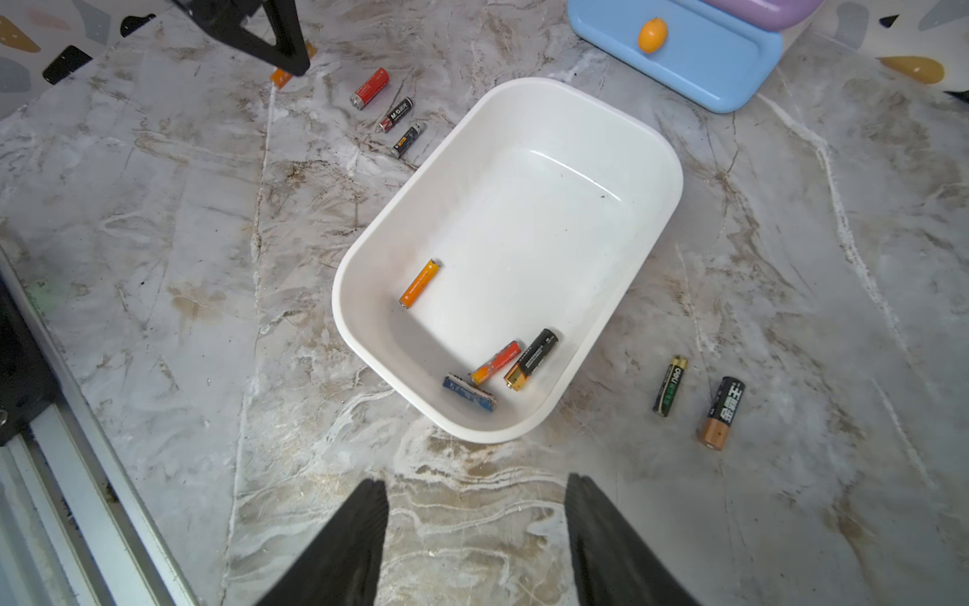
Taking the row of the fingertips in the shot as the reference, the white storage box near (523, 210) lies above it.
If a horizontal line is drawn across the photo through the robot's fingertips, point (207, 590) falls below it.
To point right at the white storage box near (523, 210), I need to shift 0.039 m right and 0.019 m up.
